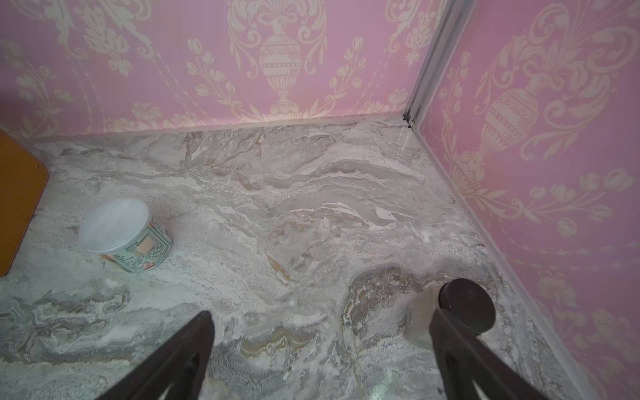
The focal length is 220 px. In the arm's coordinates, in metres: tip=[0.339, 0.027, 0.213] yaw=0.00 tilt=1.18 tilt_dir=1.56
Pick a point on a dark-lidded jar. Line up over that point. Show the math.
Dark-lidded jar: at (465, 304)
Spot straight below the gripper: (313, 373)
Offset right in the image ~ 0.130 m
Offset up in the image ~ 0.039 m
Image right, in the arm's axes = (cos(yaw), sin(yaw)) = (cos(0.00), sin(0.00)) = (1.000, 0.000)
Image up, in the arm's axes = (-sin(yaw), cos(yaw)) = (0.000, 1.000)
Move = offset right * image right + offset up * image up = 0.130 * (1.000, 0.000) + 0.039 * (0.000, 1.000) = (0.130, 0.039) m
Goal = tip + move = (0.339, 0.027) + (0.130, 0.039) = (0.469, 0.066) m
Distance to move = sqrt(0.130**2 + 0.039**2) = 0.136 m
Lined up before the move (within 0.02 m)? 0.136 >= 0.02, so no
